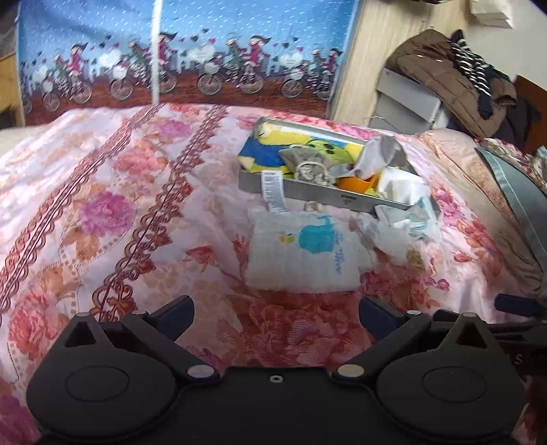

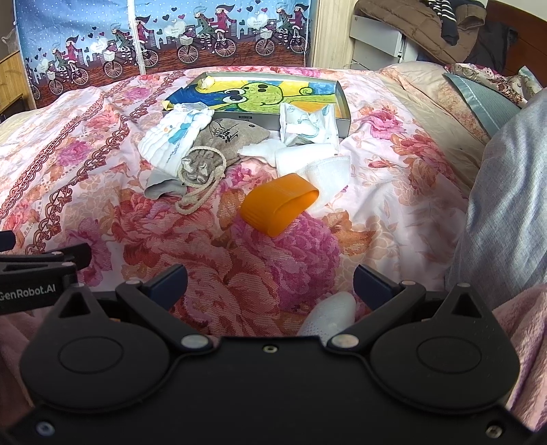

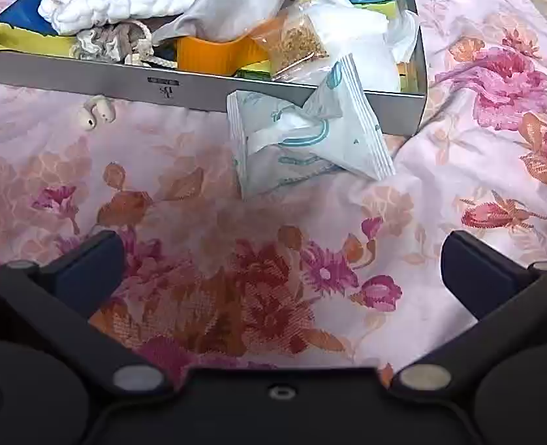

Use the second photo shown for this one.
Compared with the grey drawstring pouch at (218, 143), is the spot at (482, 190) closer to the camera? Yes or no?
yes
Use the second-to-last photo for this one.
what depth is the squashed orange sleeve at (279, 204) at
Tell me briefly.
About 11.2in from the camera.
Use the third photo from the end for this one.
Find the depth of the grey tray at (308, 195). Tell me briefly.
Depth: 14.4in.
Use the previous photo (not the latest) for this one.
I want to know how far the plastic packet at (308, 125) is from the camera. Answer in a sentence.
I'd say 15.7in.
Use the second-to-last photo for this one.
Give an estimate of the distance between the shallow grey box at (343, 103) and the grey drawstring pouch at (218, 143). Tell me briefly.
roughly 12.0in
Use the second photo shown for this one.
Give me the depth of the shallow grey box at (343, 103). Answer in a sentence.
It's roughly 20.0in from the lens.
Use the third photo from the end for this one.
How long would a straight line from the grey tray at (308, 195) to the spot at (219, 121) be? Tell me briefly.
Roughly 11.7in in a straight line.
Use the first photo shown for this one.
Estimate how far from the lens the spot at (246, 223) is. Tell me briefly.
Roughly 12.6in from the viewpoint.
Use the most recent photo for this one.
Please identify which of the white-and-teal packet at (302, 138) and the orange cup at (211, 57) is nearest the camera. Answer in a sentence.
It looks like the white-and-teal packet is nearer.
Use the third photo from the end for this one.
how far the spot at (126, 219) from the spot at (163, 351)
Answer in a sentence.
My estimate is 10.2in.
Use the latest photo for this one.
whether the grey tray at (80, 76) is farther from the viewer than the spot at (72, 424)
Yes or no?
yes
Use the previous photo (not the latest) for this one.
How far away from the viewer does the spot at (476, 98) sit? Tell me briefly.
Roughly 21.5in.
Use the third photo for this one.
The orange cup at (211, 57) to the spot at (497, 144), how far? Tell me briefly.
Close to 8.5in.
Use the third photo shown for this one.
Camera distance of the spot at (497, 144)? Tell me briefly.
Somewhere near 12.6in.
